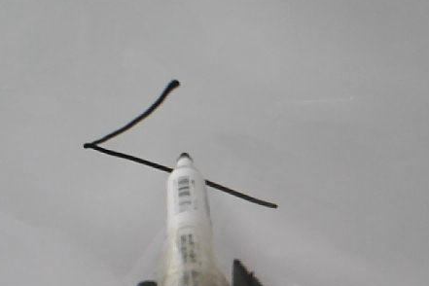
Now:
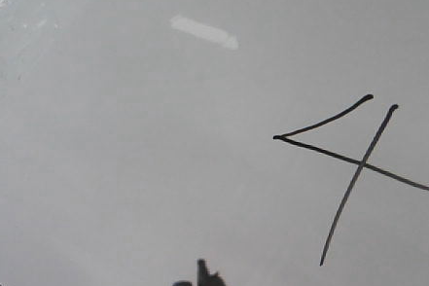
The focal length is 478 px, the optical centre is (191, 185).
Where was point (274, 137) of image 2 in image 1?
[85, 146]
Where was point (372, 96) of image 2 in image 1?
[177, 82]
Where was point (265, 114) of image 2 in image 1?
[65, 116]
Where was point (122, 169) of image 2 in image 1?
out of view
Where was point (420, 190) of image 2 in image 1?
[259, 205]
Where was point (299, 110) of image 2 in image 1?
[101, 109]
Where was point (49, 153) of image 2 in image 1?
out of view
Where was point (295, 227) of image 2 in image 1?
[136, 253]
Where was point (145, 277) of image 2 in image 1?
out of view
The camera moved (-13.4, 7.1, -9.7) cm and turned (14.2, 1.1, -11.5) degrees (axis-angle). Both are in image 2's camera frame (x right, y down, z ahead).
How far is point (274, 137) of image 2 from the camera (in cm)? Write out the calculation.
In image 1: (85, 146)
Lens distortion: small
With the camera's turn undone = (85, 146) rotated by (-14.2, -1.1, 11.5) degrees = (73, 243)
Disparity in x = 73 - 274 = -201 px
Pixels from centre = 73 - 191 = -118 px
Depth = (focal length * move right - pixels from centre * move ahead) / disparity = (478 * (-13.4) - (-118) * (-9.7)) / (-201) = (-6405.2 - 1144.6) / (-201) = -7549.8 / (-201) = 37.6 cm
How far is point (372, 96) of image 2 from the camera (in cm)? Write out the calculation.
In image 1: (177, 82)
Lens distortion: small
With the camera's turn undone = (177, 82) rotated by (-14.2, -1.1, 11.5) degrees = (177, 200)
Disparity in x = 177 - 372 = -195 px
Pixels from centre = 177 - 191 = -14 px
Depth = (focal length * move right - pixels from centre * move ahead) / disparity = (478 * (-13.4) - (-14) * (-9.7)) / (-195) = (-6405.2 - 135.8) / (-195) = -6541 / (-195) = 33.5 cm
